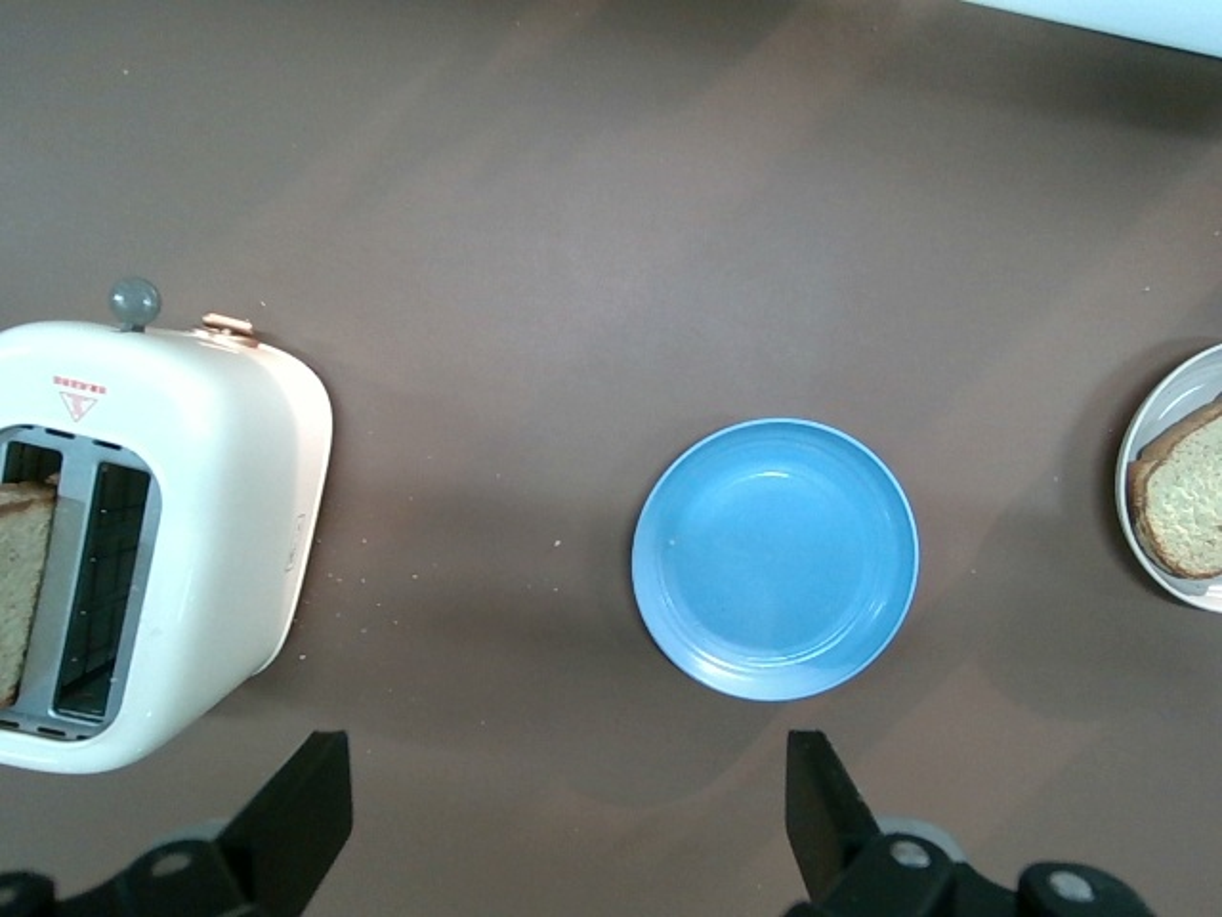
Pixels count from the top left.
Input: In this wrist-camera image, is the toaster at column 180, row 444 farther from the camera than the slice at column 1177, row 469 or closer to it?
Output: closer
Input: For a robot that picked up the slice at column 1177, row 469, which way would it carry it to reach the toaster at column 180, row 444, left or right in the frame?
Output: left
Input: Thinking about the toaster at column 180, row 444, would the blue plate at column 774, row 545 need to go farther away from the camera or closer to the camera to end up in the same spot?
Output: closer
Input: Is the measured width of the blue plate at column 774, row 545 below 400 mm? Write 1 for yes and 0 for no.
Output: 1
Input: in the frame, does the toaster at column 180, row 444 sit left or right of the blue plate at column 774, row 545?
Output: left
